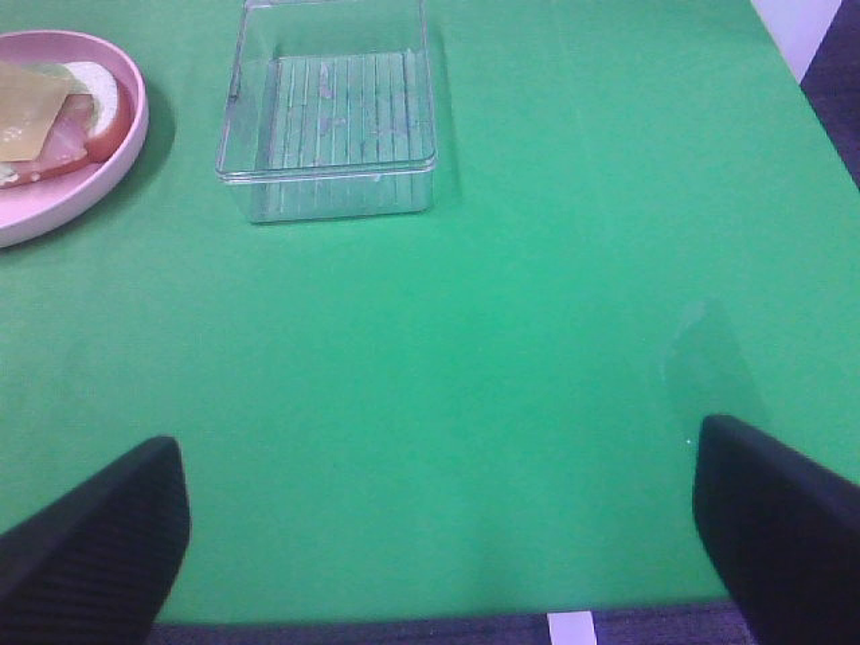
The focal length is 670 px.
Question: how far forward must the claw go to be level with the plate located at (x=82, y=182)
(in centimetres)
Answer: about 35.2 cm

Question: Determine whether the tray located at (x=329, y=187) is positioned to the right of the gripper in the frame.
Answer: no

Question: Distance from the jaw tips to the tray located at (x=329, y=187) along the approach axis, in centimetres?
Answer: about 31.0 cm

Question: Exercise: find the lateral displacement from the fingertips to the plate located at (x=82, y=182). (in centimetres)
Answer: left by 22.3 cm

